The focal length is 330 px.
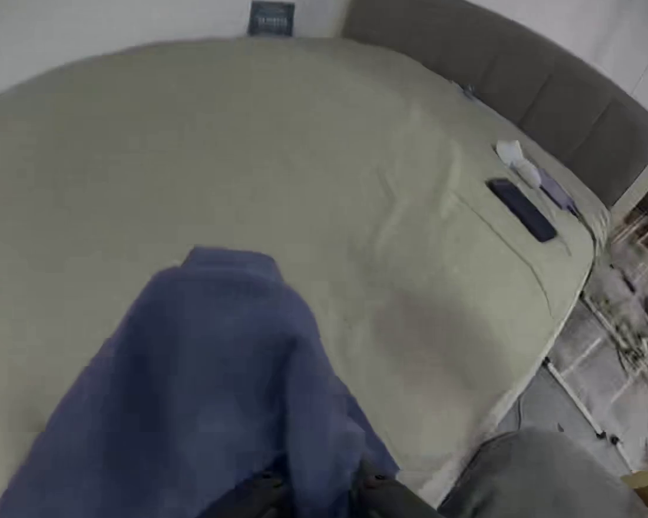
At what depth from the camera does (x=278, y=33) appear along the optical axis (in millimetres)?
1081

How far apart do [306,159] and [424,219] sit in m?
0.17

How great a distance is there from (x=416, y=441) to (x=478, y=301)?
180 millimetres

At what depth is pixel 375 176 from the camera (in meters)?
0.44

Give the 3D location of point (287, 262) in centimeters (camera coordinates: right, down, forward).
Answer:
(-3.3, 0.2, 29.8)

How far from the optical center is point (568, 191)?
641 mm

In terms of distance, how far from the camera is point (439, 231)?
1.305ft

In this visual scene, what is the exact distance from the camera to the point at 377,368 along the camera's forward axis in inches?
9.94

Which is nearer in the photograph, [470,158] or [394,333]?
[394,333]

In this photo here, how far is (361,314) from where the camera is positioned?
282 millimetres

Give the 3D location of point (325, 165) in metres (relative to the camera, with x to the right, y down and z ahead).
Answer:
(0.002, -0.121, 0.425)

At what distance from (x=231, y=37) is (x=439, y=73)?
621mm

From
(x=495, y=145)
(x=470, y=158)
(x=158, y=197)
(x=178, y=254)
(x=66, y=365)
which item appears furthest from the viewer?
(x=495, y=145)

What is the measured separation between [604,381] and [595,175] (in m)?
0.82

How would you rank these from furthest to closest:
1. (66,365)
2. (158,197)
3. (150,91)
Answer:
(150,91) > (158,197) > (66,365)

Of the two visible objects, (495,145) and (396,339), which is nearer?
(396,339)

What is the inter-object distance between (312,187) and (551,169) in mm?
651

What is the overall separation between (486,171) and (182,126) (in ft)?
1.70

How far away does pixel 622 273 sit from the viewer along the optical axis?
1.46 m

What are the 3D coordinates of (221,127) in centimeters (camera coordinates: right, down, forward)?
(-14.1, -18.8, 43.7)

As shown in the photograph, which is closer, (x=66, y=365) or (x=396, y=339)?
(x=66, y=365)

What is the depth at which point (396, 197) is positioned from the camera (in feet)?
1.37

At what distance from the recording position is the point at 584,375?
0.92 m
